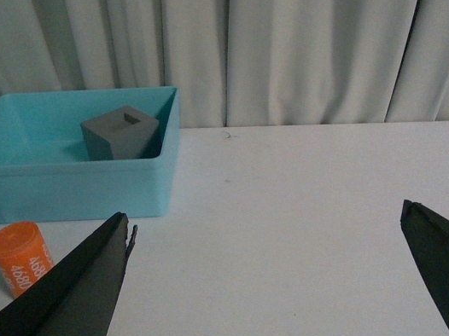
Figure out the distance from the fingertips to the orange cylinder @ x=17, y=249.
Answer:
32.0 centimeters.
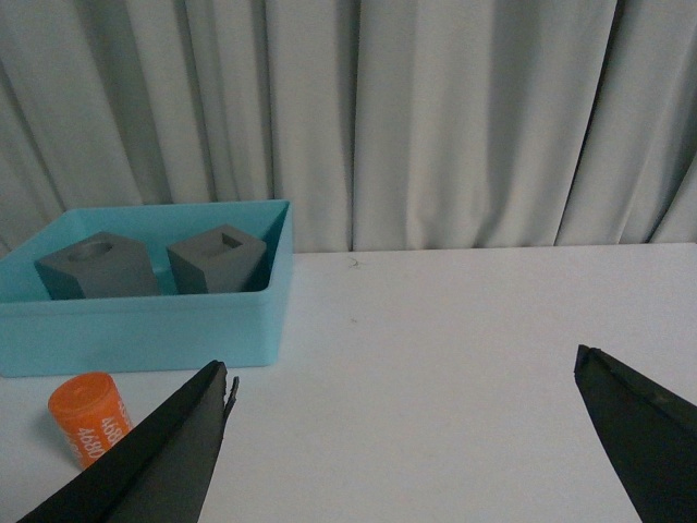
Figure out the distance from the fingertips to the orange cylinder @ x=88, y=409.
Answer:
31.9 centimeters.
